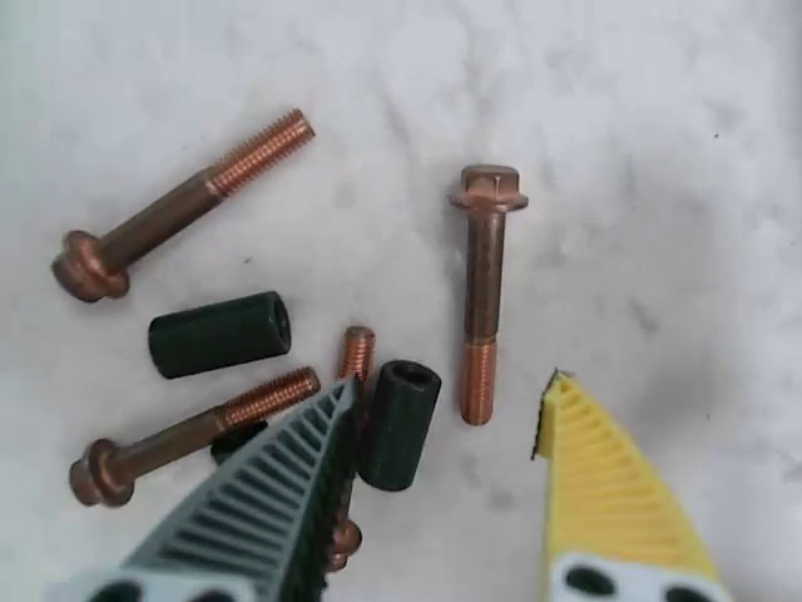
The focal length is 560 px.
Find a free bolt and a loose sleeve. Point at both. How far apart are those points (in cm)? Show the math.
Free bolt: at (483, 295), depth ~ 16.3 cm
Loose sleeve: at (399, 425), depth ~ 16.7 cm
Gap across the image ~ 4.6 cm
Depth gap = 16.7 - 16.3 = 0.4 cm
Total distance = sqrt(gap across the image**2 + depth gap**2) = sqrt(4.6**2 + 0.4**2) = 4.6 cm
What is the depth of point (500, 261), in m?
0.16
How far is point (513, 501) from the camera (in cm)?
19.0
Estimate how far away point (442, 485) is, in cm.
18.9
